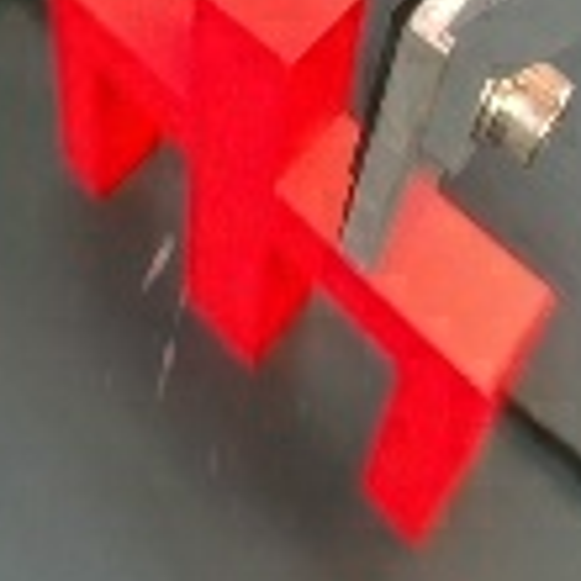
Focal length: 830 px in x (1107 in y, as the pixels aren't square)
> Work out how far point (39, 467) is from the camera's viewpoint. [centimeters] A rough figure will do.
25
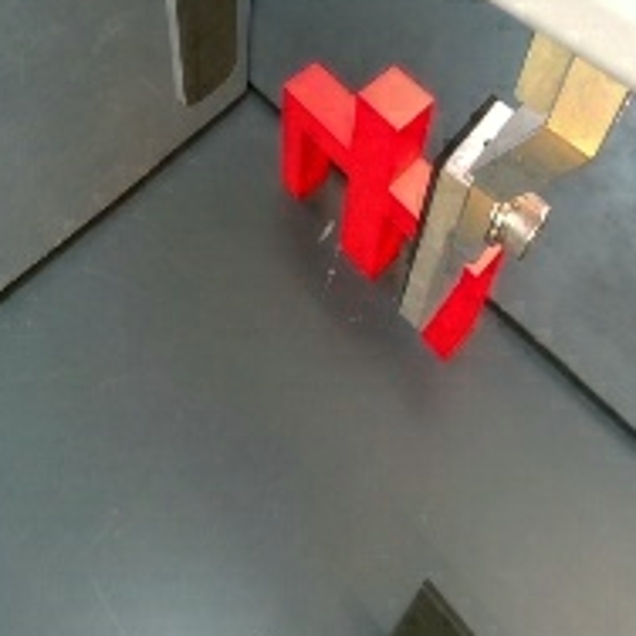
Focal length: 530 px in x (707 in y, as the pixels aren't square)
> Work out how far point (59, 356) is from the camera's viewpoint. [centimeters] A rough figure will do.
32
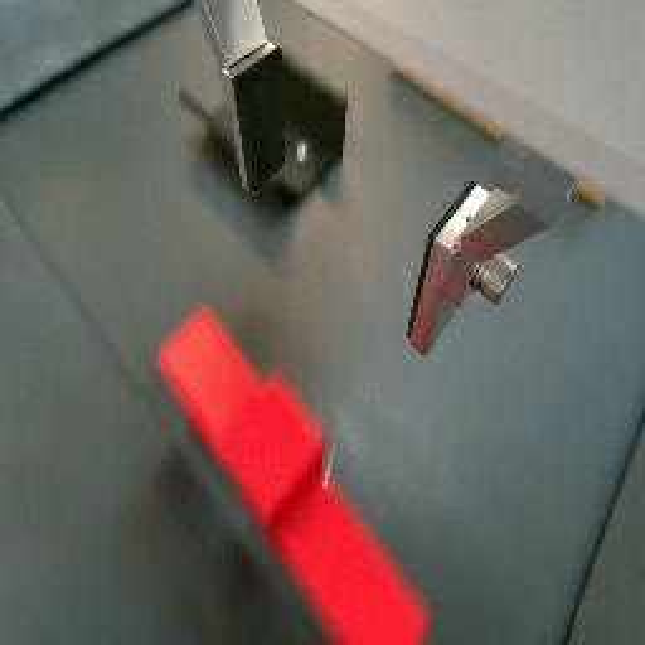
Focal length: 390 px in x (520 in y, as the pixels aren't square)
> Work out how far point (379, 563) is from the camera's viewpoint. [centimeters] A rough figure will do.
17
